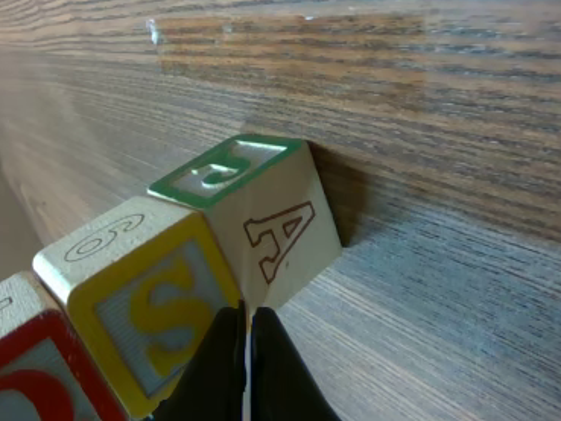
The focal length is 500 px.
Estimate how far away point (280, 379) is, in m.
0.065
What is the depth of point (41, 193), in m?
0.517
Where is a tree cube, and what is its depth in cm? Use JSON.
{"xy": [136, 274], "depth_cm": 8.8}
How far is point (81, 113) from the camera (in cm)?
24.9
